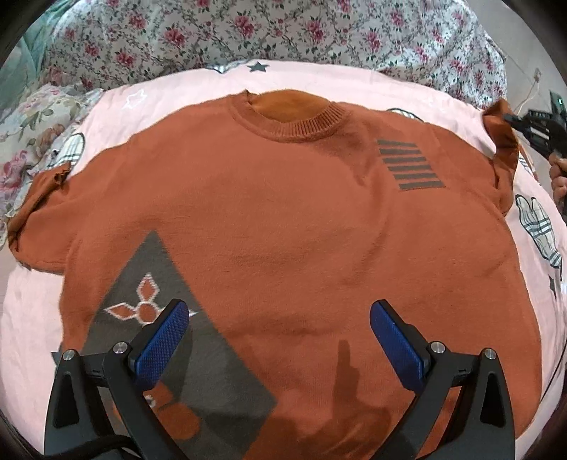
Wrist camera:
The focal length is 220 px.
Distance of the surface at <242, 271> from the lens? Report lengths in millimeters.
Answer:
Close to 159 mm.
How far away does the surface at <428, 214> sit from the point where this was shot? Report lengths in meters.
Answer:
It's about 0.192 m away.
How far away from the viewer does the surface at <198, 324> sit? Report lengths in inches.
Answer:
Roughly 5.4 in from the viewpoint.
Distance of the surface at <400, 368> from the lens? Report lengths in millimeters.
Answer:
Approximately 70 mm.
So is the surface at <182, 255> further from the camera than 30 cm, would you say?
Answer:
no
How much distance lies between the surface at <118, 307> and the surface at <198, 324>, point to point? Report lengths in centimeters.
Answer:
It comes to 6.9 cm.
